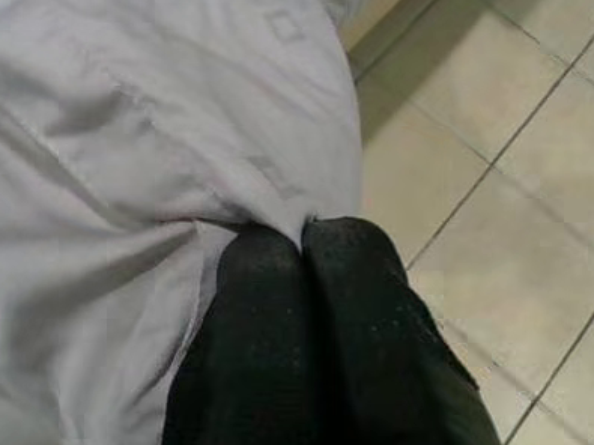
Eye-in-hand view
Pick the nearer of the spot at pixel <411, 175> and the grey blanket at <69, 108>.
The grey blanket at <69, 108>.
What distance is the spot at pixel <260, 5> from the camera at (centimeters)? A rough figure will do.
15 cm.
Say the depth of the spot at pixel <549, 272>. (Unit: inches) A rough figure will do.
29 in.
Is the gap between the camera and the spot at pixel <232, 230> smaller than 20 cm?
Yep.
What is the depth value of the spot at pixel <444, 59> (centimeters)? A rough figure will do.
78 cm.
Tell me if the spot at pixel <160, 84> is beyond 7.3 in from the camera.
Nope.
